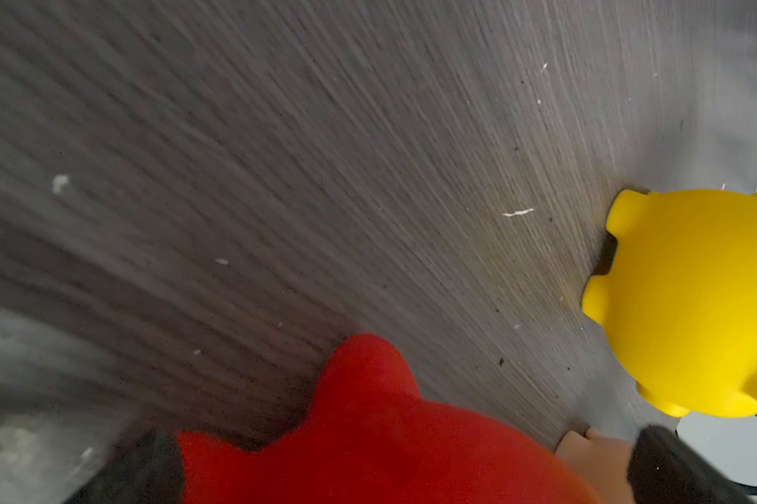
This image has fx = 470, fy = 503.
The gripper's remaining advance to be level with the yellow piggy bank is 11.3 centimetres.
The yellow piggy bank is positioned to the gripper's right.
